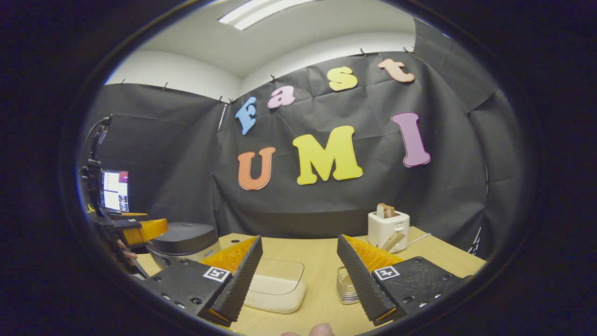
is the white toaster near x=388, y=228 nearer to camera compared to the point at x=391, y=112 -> Yes
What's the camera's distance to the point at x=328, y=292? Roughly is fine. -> About 30 centimeters
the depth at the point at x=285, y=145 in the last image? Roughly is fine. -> About 95 centimeters
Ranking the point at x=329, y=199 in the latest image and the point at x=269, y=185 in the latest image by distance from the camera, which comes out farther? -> The point at x=269, y=185 in the latest image
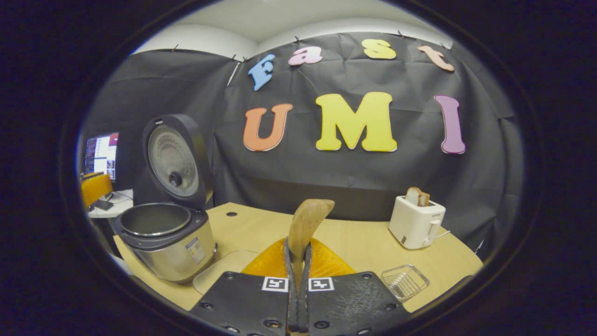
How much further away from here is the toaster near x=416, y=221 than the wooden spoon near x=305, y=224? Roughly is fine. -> About 22 centimeters
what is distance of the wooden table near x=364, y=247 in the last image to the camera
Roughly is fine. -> About 42 centimeters
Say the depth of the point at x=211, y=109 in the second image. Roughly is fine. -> About 97 centimeters
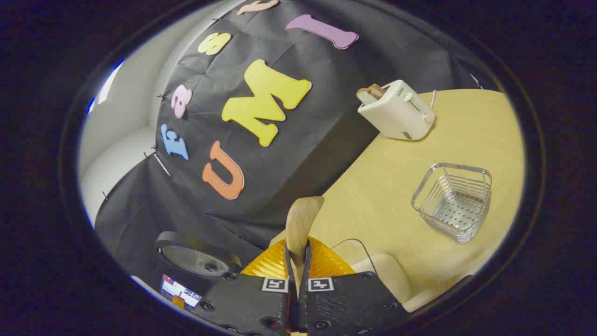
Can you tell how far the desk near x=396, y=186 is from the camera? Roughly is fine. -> About 35 centimeters
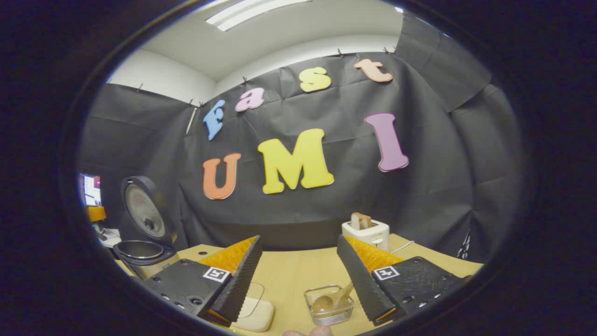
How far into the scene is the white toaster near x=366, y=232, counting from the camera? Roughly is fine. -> About 42 centimeters
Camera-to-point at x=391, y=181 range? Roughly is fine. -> About 58 centimeters
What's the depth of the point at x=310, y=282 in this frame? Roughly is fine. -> About 39 centimeters
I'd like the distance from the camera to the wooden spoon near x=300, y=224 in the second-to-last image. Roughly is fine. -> About 12 centimeters
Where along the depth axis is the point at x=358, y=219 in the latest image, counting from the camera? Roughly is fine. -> About 52 centimeters
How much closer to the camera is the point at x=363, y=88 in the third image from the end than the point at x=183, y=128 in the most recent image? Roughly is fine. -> 55 centimeters
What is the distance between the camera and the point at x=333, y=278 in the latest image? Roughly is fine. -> About 39 centimeters
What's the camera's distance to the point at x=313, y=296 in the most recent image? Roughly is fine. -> About 31 centimeters
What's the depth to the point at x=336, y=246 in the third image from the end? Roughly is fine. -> About 45 centimeters
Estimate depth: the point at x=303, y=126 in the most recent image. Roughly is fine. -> About 76 centimeters
